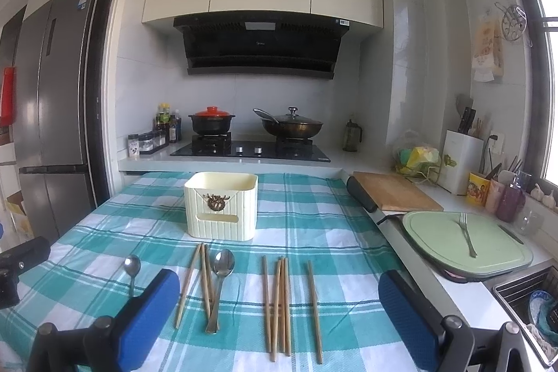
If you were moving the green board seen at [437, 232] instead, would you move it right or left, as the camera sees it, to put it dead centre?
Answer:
Left
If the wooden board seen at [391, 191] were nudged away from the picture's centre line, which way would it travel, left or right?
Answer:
Right
